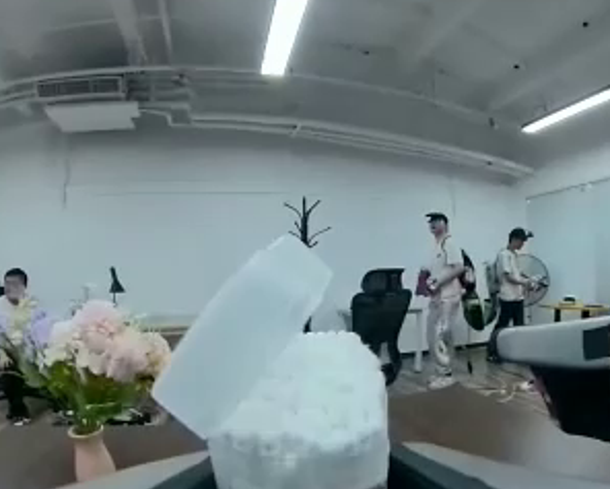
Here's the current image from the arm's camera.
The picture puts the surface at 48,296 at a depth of 2.6 m.
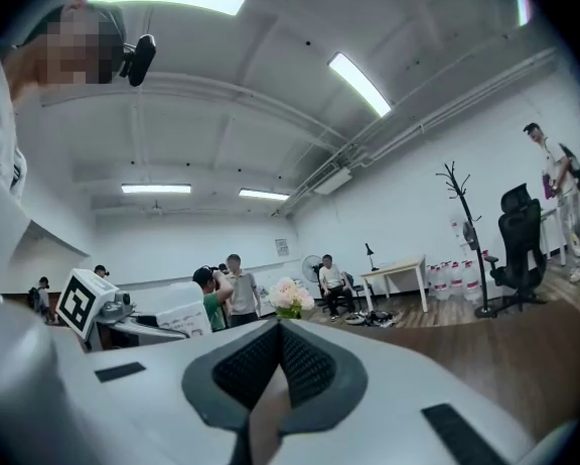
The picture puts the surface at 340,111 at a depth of 2.2 m.
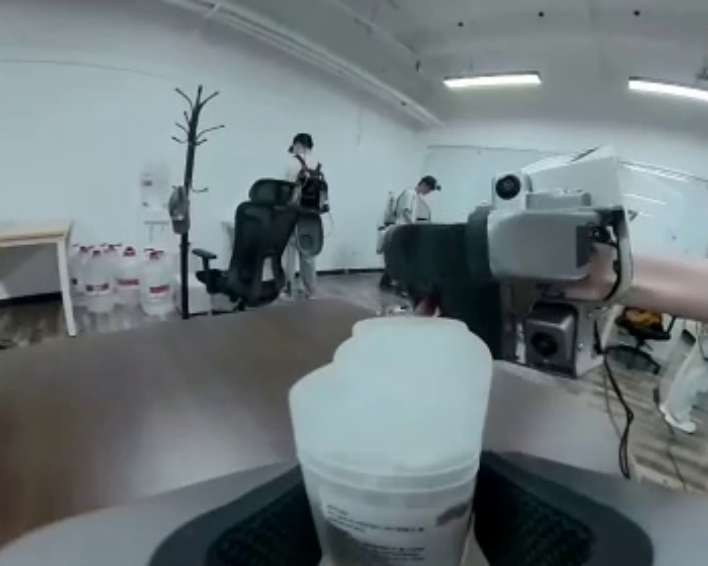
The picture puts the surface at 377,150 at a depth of 4.3 m.
